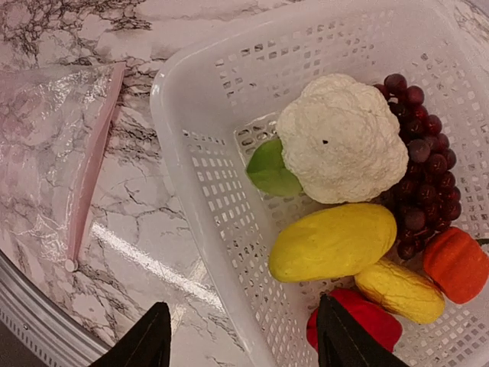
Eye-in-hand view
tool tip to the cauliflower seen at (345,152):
0.133 m
